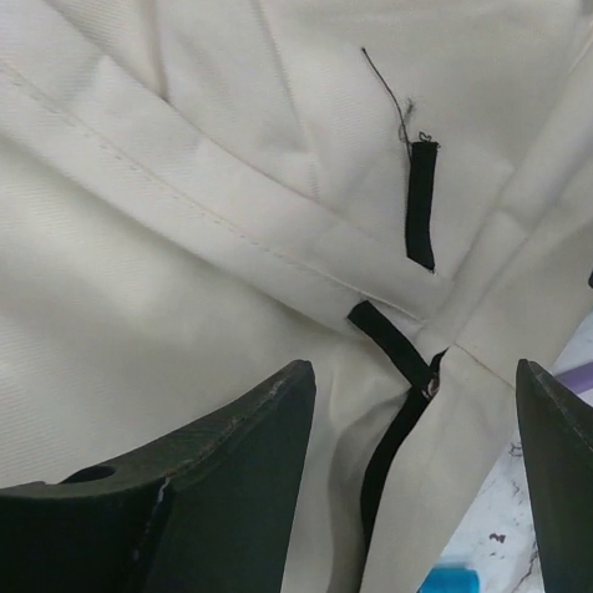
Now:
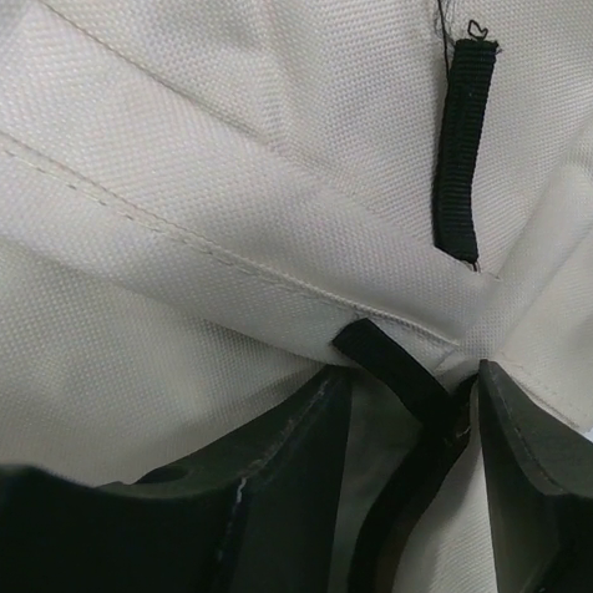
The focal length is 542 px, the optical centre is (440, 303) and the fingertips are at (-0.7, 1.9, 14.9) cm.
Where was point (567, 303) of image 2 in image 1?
[503, 303]
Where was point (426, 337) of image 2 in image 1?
[406, 317]
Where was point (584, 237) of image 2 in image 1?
[513, 257]
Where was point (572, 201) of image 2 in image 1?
[501, 233]
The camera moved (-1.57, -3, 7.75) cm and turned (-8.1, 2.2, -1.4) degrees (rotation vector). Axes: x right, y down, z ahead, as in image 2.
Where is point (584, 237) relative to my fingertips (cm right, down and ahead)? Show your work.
In image 1: (513, 257)
Lens distortion: small
Without the rotation = (513, 257) rotated by (8.1, -2.2, 1.4) degrees = (495, 180)
Disparity in x = 495 − 584 = -89 px
Pixels from centre = 495 − 440 = 55 px
Depth = (focal length × move right − pixels from centre × move ahead) / disparity = (542 × (-1.57) − 55 × 7.75) / (-89) = (-850.94 − 426.25) / (-89) = -1277.19 / (-89) = 14.4 cm
Right of the camera = (x − centre x) × depth / focal length = (584 − 440) × 14.4 / 542 = 3.8 cm
Down from the camera = (y − centre y) × depth / focal length = (237 − 303) × 14.4 / 542 = -1.8 cm
Offset = (right, down, depth) − fingertips = (3.8, -1.8, 14.4) − (-0.7, 1.9, 14.9) = (4.5, -3.7, -0.5) cm
Between the fingers? no
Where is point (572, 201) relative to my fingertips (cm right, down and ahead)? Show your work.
In image 1: (501, 233)
Lens distortion: small
Without the rotation = (501, 233) rotated by (8.1, -2.2, 1.4) degrees = (484, 155)
Disparity in x = 484 − 572 = -88 px
Pixels from centre = 484 − 440 = 44 px
Depth = (focal length × move right − pixels from centre × move ahead) / disparity = (542 × (-1.57) − 44 × 7.75) / (-88) = (-850.94 − 341) / (-88) = -1191.94 / (-88) = 13.5 cm
Right of the camera = (x − centre x) × depth / focal length = (572 − 440) × 13.5 / 542 = 3.3 cm
Down from the camera = (y − centre y) × depth / focal length = (201 − 303) × 13.5 / 542 = -2.5 cm
Offset = (right, down, depth) − fingertips = (3.3, -2.5, 13.5) − (-0.7, 1.9, 14.9) = (4.0, -4.4, -1.4) cm
Between the fingers? no
